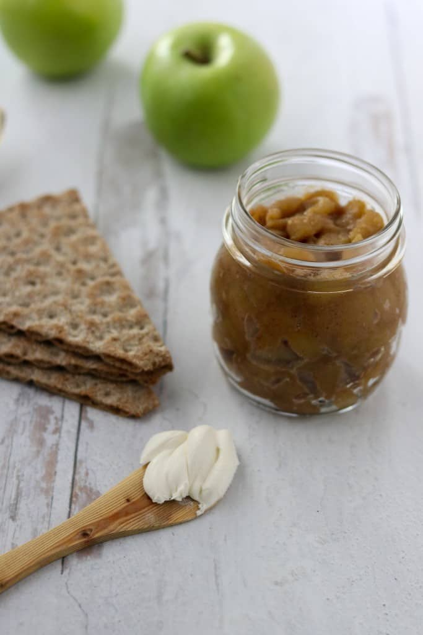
Q1. Give me the range from the camera to the glass jar rim @ column 314, row 248. Reply in plain English.
A1. Maybe 39.2 cm.

Q2. So how long's the glass jar rim @ column 314, row 248? Reply in plain English.
A2. Somewhere around 6.5 cm.

Q3. Edge to edge, how wide is the glass jar @ column 308, row 290? Reply in plain English.
A3. I'd say 7.5 cm.

Q4. To pick up the green apple @ column 209, row 93, how wide is it across? Reply in plain English.
A4. Around 7.2 cm across.

Q5. What is the distance between the camera and the green apple @ column 209, row 93? Reply in plain English.
A5. The green apple @ column 209, row 93 sits about 53.0 cm away.

